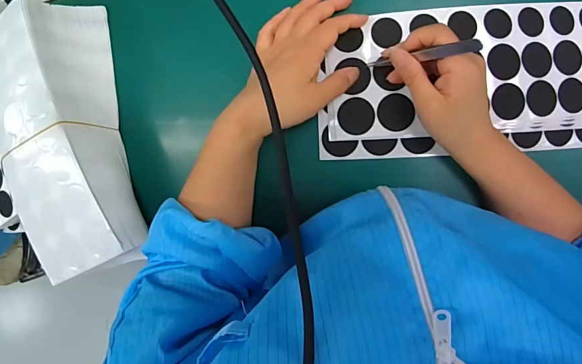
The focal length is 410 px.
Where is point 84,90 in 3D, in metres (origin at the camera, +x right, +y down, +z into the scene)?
(-0.222, -0.093, 0.393)

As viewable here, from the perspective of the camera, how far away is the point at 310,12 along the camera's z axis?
0.356m

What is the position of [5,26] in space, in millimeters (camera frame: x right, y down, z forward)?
(-320, -161, 351)

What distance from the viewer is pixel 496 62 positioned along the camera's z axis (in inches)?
13.50

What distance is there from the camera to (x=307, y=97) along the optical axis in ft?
1.123

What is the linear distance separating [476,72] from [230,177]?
0.697 ft

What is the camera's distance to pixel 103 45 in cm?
41.8

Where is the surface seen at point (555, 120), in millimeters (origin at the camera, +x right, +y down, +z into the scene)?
(262, -52, 341)

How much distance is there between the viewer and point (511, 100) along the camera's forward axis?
0.345 m

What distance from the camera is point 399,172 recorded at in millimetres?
384

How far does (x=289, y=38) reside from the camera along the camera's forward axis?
1.165 feet

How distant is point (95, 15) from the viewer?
1.363 ft

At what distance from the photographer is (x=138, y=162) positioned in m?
0.438
